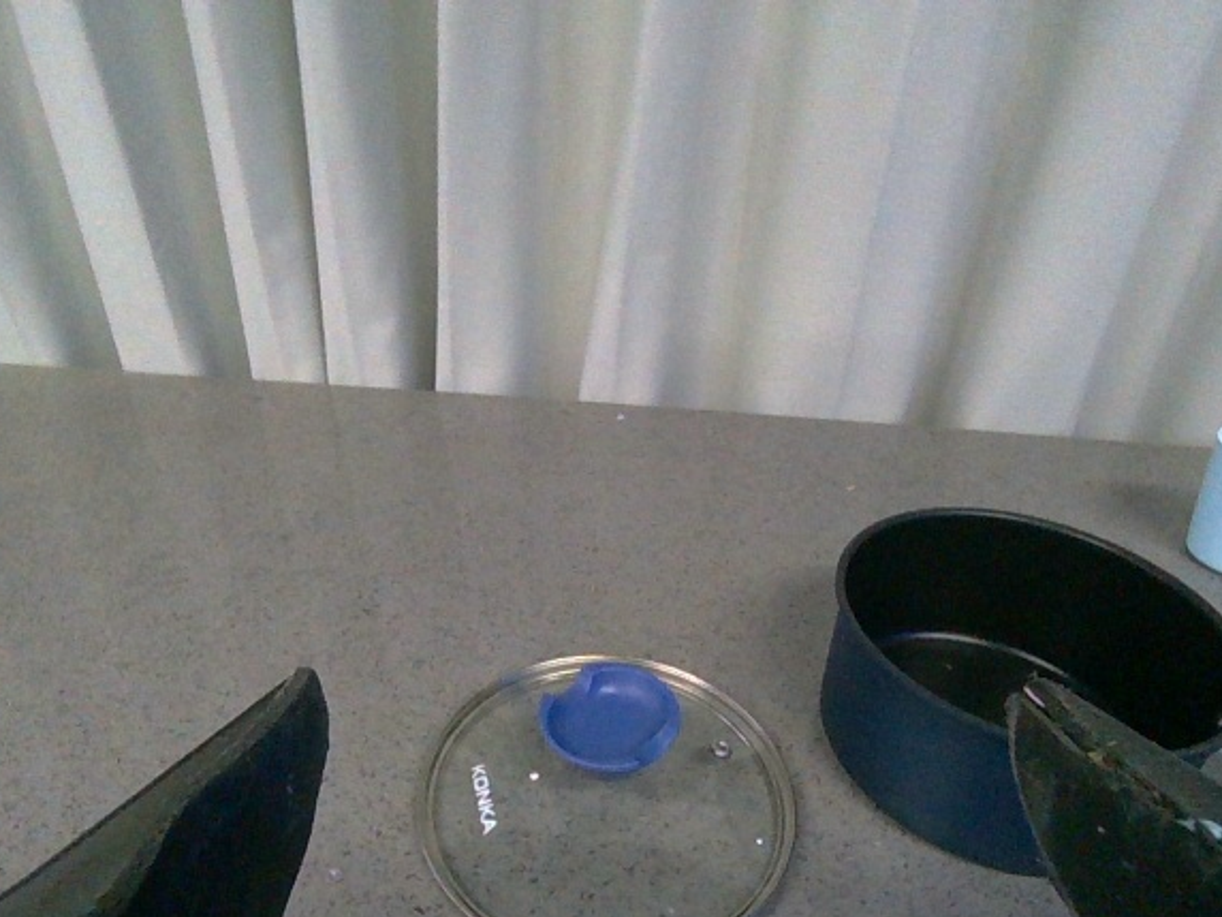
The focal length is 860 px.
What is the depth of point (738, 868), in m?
0.356
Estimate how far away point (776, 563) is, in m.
0.549
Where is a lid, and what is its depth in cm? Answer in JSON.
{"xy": [609, 821], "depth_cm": 37.5}
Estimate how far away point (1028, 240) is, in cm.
63.5
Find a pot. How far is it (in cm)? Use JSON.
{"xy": [964, 603], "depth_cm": 46.8}
